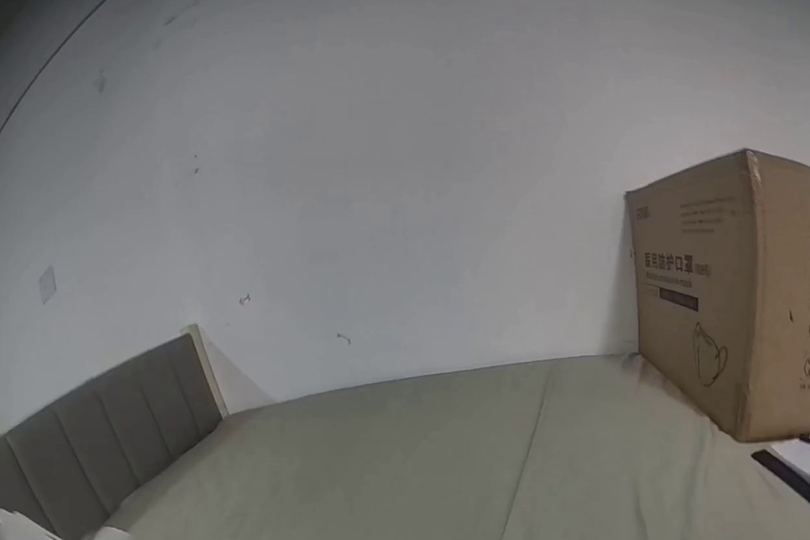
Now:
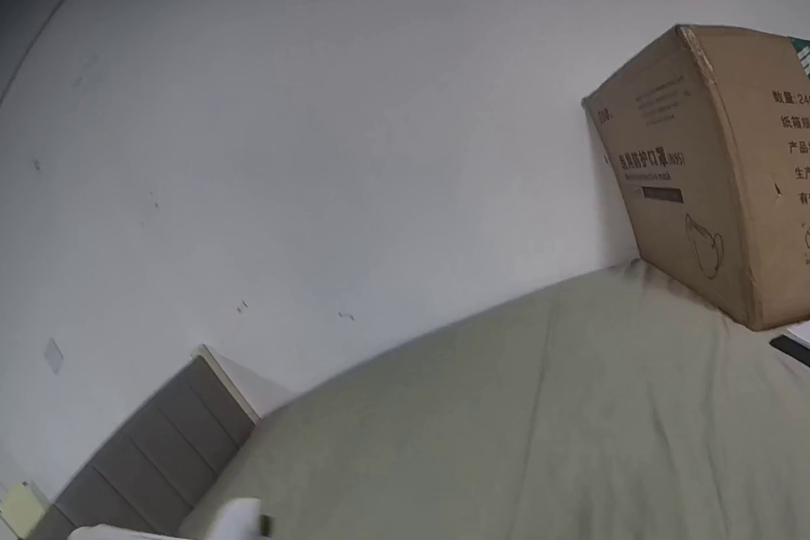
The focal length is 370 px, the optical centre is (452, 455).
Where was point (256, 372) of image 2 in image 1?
[240, 367]
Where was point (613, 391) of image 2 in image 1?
[598, 474]
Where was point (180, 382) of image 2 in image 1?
[162, 354]
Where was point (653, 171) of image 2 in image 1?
[675, 276]
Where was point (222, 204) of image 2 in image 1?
[259, 191]
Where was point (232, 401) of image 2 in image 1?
[208, 389]
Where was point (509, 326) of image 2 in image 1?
[502, 390]
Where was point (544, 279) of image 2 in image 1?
[543, 353]
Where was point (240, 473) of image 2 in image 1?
[198, 465]
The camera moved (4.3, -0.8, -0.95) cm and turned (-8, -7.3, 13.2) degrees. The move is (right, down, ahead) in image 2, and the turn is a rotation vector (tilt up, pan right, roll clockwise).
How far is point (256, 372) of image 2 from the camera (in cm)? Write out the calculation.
In image 1: (240, 367)
Lens distortion: too large to triangulate
Depth ≈ 127.7 cm
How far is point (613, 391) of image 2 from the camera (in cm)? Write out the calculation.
In image 1: (598, 474)
Lens distortion: too large to triangulate
Depth ≈ 50.0 cm
